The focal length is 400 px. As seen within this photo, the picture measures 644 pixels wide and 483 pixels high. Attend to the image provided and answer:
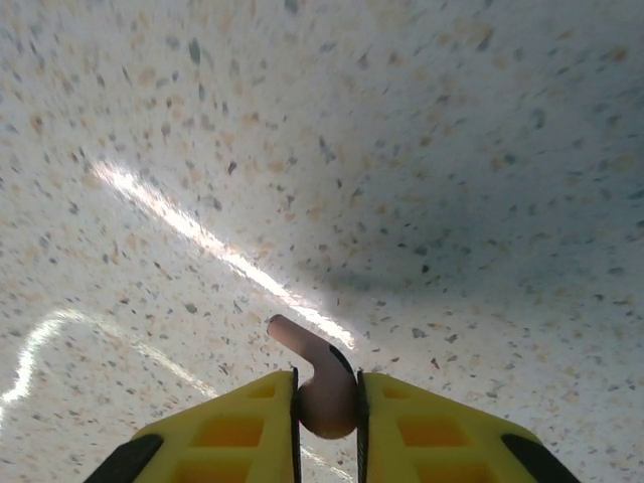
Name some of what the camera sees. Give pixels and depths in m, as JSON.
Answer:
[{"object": "salmon-pink earbud", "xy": [324, 386], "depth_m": 0.088}]

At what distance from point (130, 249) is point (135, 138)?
34 mm

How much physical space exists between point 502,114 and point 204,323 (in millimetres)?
104

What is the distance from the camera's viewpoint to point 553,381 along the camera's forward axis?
11.7cm

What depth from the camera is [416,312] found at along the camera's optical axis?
0.376 feet

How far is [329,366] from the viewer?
0.302 feet

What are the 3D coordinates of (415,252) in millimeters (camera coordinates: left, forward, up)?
(-25, 108, -2)

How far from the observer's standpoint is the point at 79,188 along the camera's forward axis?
115mm

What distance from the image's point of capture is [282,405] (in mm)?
72

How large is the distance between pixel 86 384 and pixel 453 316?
132 mm

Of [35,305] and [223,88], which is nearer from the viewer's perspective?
[223,88]

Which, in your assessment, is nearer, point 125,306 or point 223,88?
point 223,88

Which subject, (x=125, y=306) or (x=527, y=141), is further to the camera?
(x=125, y=306)

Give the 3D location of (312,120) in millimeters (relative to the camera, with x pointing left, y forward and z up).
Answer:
(3, 99, 32)

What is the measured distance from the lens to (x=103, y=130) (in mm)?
108

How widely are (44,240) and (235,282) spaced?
0.06 m

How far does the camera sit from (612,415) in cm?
11.8

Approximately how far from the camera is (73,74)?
0.10 meters
